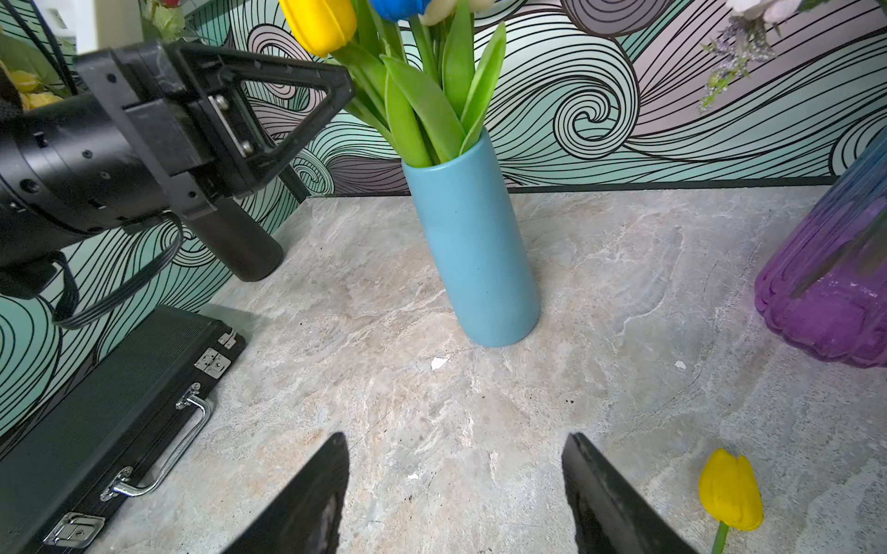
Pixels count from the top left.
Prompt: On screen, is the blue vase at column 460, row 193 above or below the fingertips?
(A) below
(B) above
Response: B

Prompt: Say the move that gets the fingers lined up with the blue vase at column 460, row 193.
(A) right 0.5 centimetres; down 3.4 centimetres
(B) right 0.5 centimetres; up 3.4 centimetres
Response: B

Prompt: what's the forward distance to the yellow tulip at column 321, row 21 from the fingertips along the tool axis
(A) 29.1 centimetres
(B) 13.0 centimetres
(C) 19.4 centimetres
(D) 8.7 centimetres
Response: B

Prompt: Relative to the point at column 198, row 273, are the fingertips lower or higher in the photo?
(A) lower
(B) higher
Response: A

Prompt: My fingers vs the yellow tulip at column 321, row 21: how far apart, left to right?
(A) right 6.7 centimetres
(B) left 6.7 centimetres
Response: B

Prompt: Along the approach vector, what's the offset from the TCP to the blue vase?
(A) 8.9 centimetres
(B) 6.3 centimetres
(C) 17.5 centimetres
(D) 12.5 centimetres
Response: C

